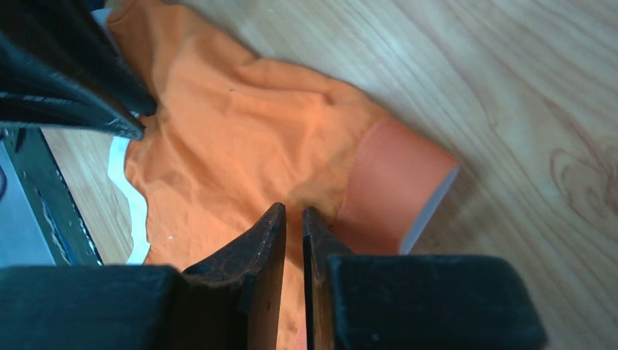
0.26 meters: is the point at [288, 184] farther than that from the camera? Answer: Nope
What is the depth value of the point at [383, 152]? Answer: Roughly 0.116 meters
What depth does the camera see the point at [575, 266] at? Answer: Roughly 0.102 meters
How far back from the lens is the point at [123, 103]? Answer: Roughly 0.192 meters
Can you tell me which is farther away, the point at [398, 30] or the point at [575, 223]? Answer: The point at [398, 30]
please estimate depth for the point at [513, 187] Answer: Roughly 0.108 meters
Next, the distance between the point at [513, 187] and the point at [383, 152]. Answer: Roughly 0.046 meters
